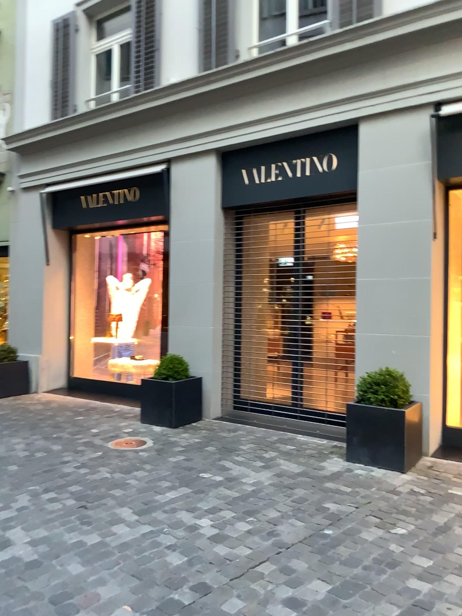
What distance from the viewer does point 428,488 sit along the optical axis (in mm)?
3664

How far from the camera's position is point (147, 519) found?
315 centimetres

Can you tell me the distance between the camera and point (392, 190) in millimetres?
4770

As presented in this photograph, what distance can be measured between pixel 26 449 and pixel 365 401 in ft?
10.0

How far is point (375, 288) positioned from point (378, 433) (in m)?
1.36

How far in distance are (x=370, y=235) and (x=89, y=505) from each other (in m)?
3.36

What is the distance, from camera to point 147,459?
173 inches

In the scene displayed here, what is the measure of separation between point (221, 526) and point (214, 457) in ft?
4.69

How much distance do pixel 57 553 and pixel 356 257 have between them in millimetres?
3571

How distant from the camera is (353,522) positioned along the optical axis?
3.12 metres

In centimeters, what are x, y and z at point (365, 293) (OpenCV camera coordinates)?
(130, -7, 489)

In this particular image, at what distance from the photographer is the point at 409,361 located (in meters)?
4.68

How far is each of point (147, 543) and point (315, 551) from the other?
924 mm

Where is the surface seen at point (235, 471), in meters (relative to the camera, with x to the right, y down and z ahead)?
(0.05, 1.36, 4.08)

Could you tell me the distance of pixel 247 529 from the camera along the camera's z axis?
9.90ft

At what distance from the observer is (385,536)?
2.92 metres

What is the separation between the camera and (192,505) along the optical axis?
11.1 feet

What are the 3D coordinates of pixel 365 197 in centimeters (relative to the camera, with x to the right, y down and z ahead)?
(130, -100, 491)
